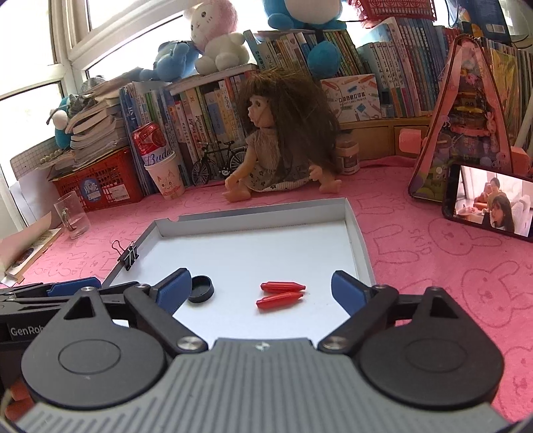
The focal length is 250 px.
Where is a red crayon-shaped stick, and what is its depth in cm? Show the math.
Location: (282, 299)
Endpoints: (256, 305), (302, 295)
Apparent span = √((302 - 256)² + (305 - 295)²) = 47 px
Actual span ≈ 4.5 cm
Distance from the camera = focal length · actual span / apparent span = 250 · 4.5 / 47 = 23.9 cm
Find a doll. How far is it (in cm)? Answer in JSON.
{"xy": [291, 125], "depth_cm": 37.6}
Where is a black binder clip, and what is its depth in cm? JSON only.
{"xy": [128, 256], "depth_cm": 30.4}
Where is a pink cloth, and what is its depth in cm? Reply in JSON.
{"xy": [417, 250], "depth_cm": 24.8}
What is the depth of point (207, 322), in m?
0.228
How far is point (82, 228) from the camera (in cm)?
50.9
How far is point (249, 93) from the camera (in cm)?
40.0
